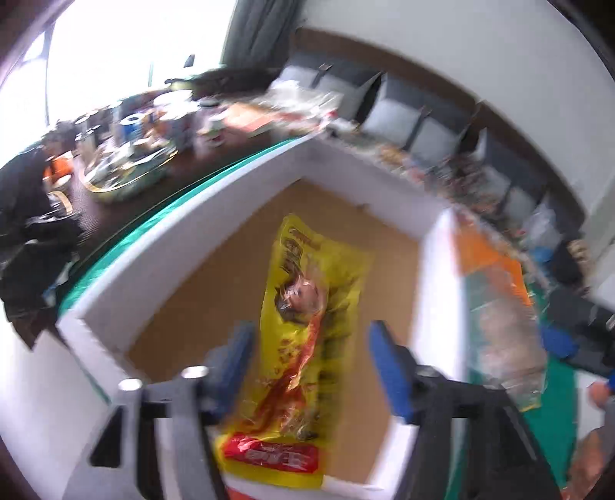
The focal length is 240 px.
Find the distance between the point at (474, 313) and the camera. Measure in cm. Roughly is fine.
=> 38
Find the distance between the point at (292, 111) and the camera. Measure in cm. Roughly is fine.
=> 106
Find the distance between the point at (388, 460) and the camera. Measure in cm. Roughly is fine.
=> 18
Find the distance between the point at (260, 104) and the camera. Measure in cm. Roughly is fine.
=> 103
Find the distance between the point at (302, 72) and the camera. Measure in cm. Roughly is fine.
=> 107
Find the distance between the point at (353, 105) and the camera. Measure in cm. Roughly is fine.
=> 113
